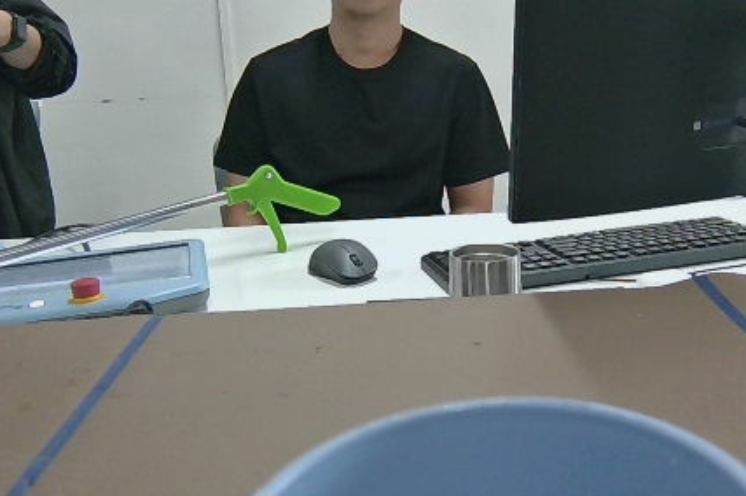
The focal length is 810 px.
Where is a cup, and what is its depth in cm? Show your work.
Pixel: (481, 268)
Edges: (449, 270), (519, 270)
Span in the image = 519 − 449 = 70 px
Physical span ≈ 5.5 cm
Distance from the camera = focal length × physical span / span in the image = 810 × 5.5 / 70 = 63.6 cm
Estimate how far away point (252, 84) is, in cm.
140.3
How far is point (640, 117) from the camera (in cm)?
67.7
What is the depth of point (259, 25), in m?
2.377
